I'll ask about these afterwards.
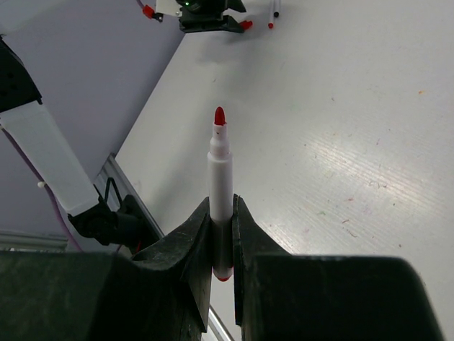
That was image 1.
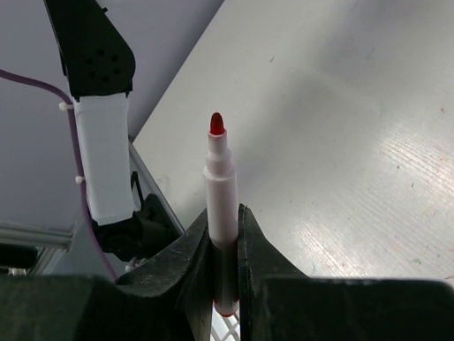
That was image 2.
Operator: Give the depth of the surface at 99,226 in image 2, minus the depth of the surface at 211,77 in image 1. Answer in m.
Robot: -0.123 m
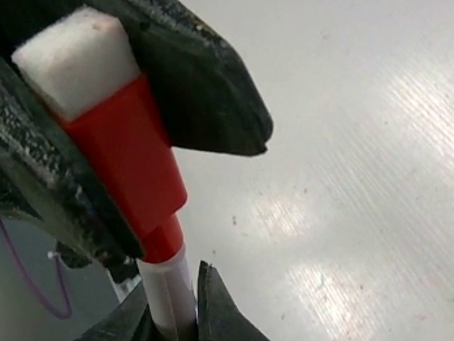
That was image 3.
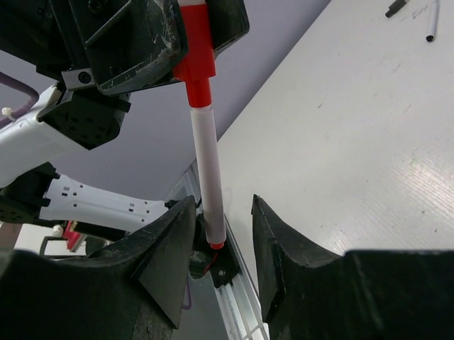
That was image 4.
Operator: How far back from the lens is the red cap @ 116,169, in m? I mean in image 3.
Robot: Approximately 0.069 m
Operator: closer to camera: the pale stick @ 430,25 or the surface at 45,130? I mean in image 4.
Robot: The surface at 45,130
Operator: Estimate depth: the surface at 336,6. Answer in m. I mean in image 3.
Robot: Approximately 0.556 m
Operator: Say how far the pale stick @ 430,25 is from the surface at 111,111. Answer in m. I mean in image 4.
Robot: Approximately 0.494 m
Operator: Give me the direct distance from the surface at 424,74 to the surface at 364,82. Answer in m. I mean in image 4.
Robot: Approximately 0.095 m
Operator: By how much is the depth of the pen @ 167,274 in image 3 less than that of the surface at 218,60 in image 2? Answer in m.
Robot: 0.565 m
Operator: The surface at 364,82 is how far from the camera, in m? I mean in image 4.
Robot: Approximately 0.494 m
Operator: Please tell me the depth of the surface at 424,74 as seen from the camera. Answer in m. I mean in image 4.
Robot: Approximately 0.416 m
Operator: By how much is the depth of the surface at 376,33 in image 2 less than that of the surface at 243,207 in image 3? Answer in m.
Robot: 0.101 m
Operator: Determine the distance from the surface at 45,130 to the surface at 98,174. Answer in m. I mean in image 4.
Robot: Approximately 0.536 m
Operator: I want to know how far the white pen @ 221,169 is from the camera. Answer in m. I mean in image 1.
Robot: Approximately 0.098 m
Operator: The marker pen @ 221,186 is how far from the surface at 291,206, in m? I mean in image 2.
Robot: Approximately 0.378 m
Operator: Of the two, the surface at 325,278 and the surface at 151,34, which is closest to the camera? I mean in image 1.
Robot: The surface at 325,278
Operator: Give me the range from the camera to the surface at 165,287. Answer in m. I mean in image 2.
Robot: Approximately 0.066 m
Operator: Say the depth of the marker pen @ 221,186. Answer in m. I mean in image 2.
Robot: Approximately 0.096 m
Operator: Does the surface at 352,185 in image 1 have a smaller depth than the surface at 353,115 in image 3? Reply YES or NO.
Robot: YES
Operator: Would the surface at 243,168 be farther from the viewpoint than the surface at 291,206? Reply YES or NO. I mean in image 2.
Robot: YES
